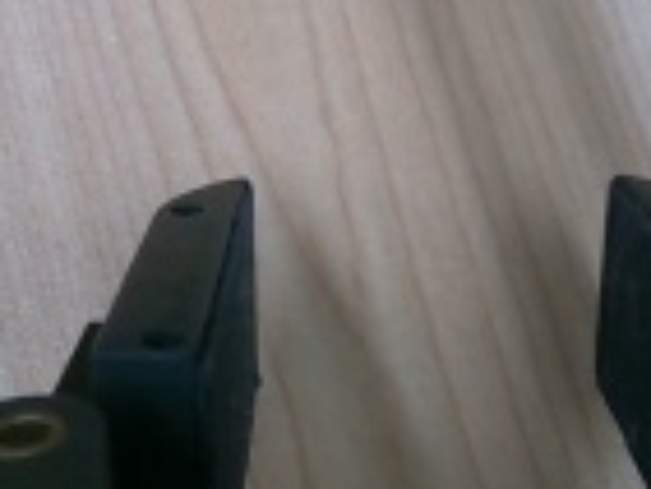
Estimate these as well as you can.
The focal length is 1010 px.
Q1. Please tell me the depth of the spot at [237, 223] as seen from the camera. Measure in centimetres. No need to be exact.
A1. about 9 centimetres

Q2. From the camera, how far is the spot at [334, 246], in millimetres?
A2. about 114 millimetres

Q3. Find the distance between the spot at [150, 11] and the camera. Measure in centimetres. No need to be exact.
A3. about 12 centimetres

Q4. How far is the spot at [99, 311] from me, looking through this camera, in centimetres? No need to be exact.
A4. about 11 centimetres

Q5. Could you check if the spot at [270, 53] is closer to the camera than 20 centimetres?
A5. yep

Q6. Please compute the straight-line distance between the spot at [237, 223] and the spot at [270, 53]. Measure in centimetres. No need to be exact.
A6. about 4 centimetres

